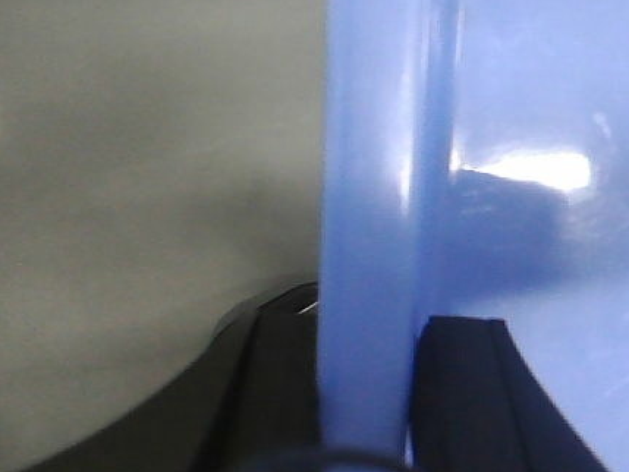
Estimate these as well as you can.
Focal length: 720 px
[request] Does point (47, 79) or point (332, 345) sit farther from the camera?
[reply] point (47, 79)
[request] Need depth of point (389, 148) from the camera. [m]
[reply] 0.099 m
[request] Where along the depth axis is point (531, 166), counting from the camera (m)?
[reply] 0.155 m
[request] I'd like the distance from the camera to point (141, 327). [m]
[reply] 1.038 m
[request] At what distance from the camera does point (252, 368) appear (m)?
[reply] 0.097 m
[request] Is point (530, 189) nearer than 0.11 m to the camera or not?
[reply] no
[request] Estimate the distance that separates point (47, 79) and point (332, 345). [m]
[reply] 1.056 m
